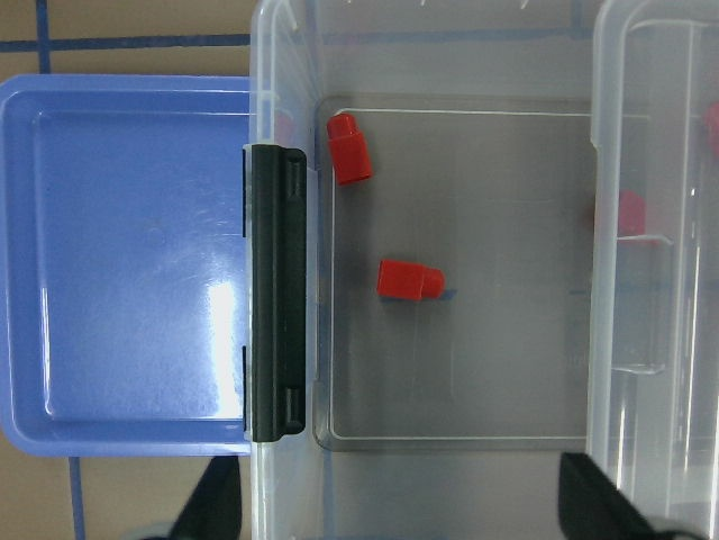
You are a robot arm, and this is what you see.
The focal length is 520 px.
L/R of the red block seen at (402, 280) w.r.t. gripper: Right
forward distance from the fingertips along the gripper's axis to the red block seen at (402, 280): 29.0 cm
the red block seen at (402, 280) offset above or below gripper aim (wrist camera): 2.0 cm up
